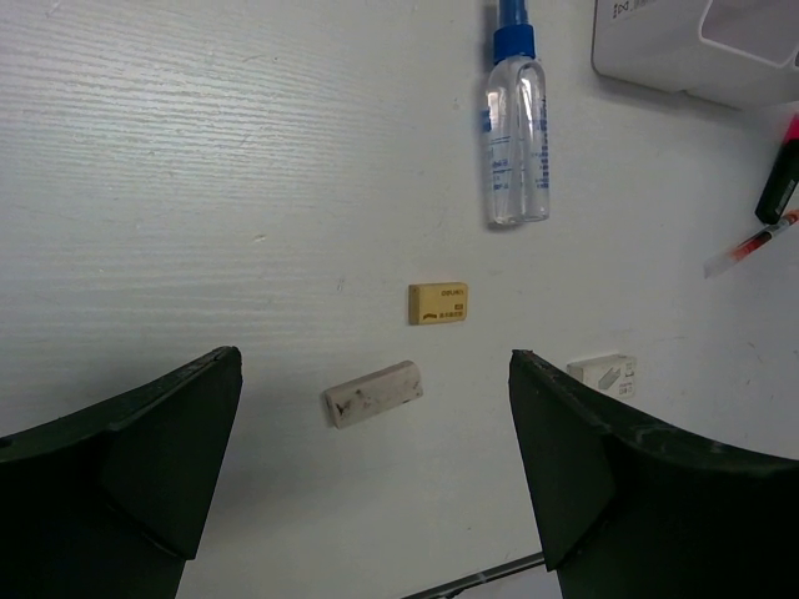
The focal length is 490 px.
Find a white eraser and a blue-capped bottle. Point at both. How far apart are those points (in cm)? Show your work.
White eraser: at (367, 396), depth ≈ 26.7 cm
Blue-capped bottle: at (514, 117), depth ≈ 27.3 cm
Offset in the image plane ≈ 17.4 cm
Depth offset = 27.3 − 26.7 = 0.6 cm
Distance = √(offset in the image plane² + depth offset²) = √(17.4² + 0.6²) = 17.4 cm
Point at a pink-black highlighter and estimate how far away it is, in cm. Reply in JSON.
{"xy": [780, 190], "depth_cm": 42.5}
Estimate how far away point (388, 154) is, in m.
0.265
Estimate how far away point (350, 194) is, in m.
0.258
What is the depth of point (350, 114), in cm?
25.2
